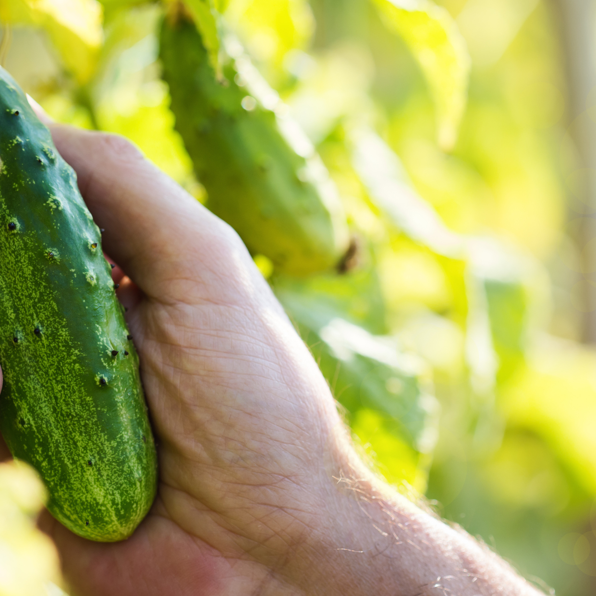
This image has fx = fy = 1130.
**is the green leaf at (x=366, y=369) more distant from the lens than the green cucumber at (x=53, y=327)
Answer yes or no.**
yes

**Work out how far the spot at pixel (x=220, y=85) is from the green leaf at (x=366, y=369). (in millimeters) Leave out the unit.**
108

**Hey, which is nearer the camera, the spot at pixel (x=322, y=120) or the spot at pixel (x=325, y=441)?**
spot at pixel (x=325, y=441)

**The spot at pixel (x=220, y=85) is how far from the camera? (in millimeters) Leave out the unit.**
338

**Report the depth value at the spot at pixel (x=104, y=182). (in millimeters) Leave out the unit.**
326

